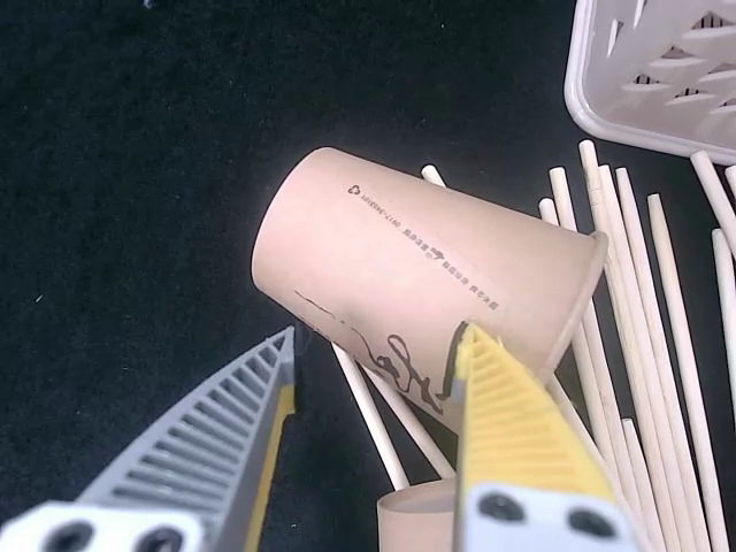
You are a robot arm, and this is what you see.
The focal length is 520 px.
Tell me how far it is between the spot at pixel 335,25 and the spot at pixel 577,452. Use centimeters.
Looks like 17.6 cm.
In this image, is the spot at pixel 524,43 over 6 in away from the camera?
yes
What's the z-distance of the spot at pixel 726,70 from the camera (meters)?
Depth: 0.158 m.
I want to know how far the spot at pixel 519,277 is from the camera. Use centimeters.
I'd say 13.1 cm.
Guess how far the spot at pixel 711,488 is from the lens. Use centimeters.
That's 19.0 cm.
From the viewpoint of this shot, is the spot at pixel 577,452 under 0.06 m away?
no
